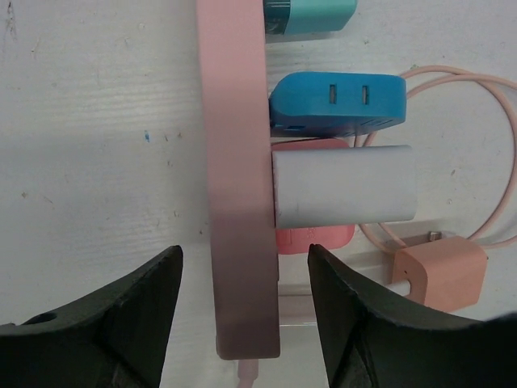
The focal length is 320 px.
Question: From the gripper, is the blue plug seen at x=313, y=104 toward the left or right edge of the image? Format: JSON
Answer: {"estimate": "right"}

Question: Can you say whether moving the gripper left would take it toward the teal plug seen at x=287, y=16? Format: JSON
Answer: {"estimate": false}

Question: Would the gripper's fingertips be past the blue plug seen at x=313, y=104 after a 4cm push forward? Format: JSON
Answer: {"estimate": true}

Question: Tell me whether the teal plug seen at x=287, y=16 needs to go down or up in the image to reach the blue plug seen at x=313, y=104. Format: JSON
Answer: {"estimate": "down"}

